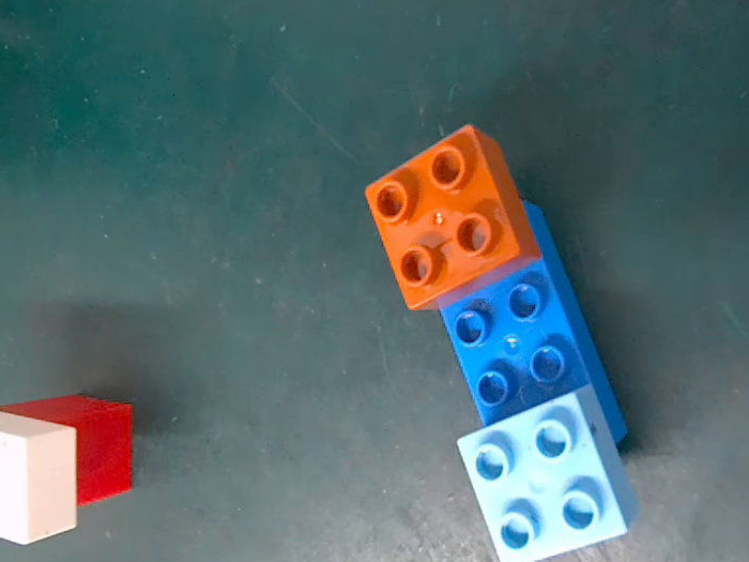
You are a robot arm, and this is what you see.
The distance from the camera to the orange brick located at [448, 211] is 6.9 in.
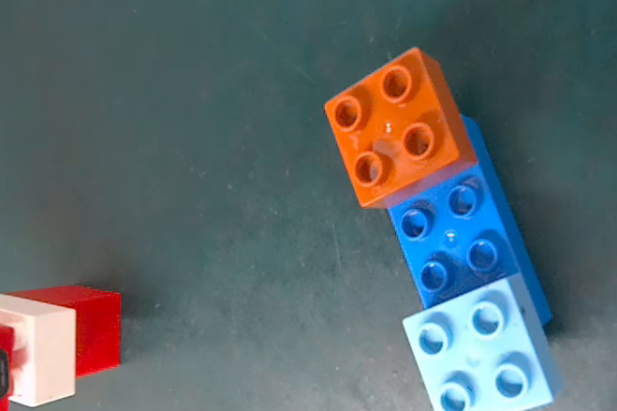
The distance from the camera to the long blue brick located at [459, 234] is 7.5 in.
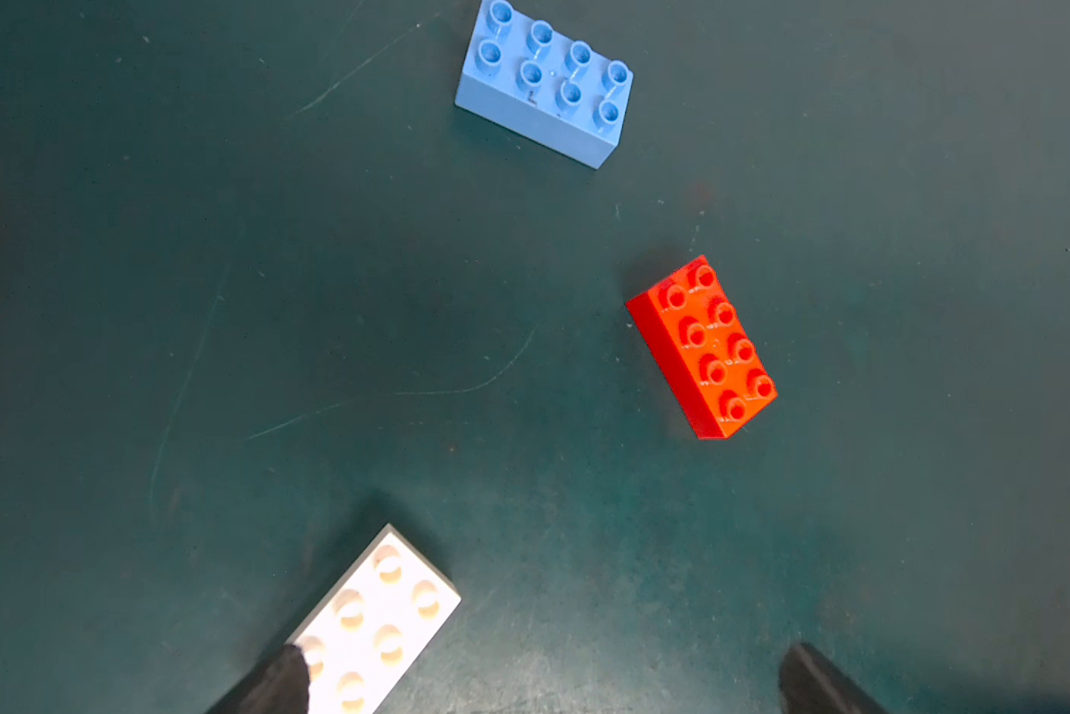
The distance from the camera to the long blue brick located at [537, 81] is 7.5 in.
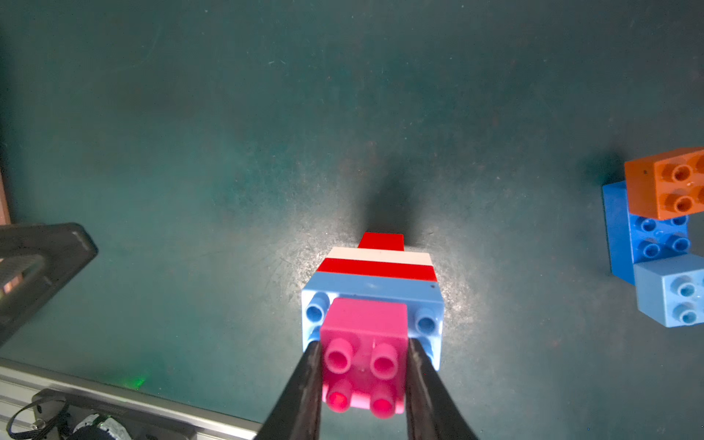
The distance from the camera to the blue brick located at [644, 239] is 6.2 in.
